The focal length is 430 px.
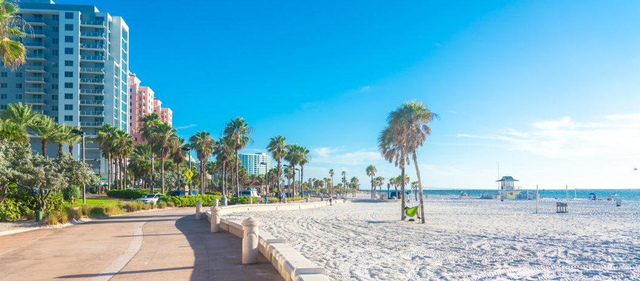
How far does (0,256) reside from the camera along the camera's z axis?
10788 mm

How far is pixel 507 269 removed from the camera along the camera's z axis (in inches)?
455

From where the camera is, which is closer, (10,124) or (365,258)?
(365,258)

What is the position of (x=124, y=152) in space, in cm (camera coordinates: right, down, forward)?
(-2836, 172, 6188)

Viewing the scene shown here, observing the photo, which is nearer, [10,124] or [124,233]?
[124,233]

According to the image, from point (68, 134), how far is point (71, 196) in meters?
9.18

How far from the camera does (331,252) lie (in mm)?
13778

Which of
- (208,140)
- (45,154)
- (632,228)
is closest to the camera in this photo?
(632,228)

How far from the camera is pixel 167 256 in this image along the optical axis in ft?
34.4

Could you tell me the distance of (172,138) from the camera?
54849 millimetres

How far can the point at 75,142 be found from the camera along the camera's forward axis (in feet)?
151

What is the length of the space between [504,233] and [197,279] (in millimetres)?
17054

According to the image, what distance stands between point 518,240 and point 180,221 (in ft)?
52.4

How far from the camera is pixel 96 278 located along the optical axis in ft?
26.1

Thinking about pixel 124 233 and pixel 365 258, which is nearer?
pixel 365 258

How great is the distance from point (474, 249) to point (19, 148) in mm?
22186

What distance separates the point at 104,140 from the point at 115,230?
48.9 meters

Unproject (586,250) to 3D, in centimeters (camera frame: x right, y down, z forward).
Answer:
(928, 383, 1515)

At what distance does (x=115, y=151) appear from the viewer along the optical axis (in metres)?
60.9

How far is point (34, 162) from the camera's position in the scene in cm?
2216

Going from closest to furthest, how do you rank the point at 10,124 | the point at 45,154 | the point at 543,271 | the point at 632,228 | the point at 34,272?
the point at 34,272
the point at 543,271
the point at 632,228
the point at 10,124
the point at 45,154

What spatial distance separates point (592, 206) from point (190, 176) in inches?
1952

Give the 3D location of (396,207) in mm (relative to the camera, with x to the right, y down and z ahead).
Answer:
(9479, 8284, 53784)
